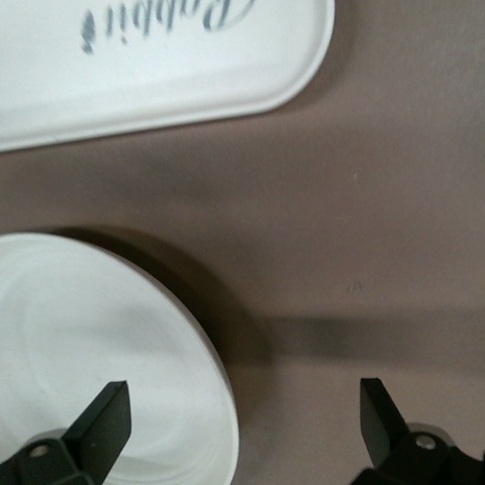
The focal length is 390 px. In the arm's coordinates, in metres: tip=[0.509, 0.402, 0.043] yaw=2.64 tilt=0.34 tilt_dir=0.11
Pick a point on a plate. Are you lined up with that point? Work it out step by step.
Plate: pixel (52, 317)
Going straight down, the gripper lands at: (271, 337)
Error right in the image ≈ -0.134 m
Error up in the image ≈ -0.005 m, ignoring height (the point only appears above the landing spot because of the viewpoint)
Image right, in the arm's axes = (cos(yaw), sin(yaw)) = (cos(2.64), sin(2.64)) = (-0.877, 0.481)
Image up, in the arm's axes = (-sin(yaw), cos(yaw)) = (-0.481, -0.877)
Move = error right × image right + error up × image up = -0.134 × (-0.877, 0.481) + (-0.005) × (-0.481, -0.877) = (0.120, -0.060) m
Goal = tip + move = (0.509, 0.402) + (0.120, -0.060) = (0.629, 0.342) m
Distance to move = √(0.120² + (-0.060)²) = 0.134 m
Lined up (within 0.02 m)? 0.134 ≥ 0.02, so no
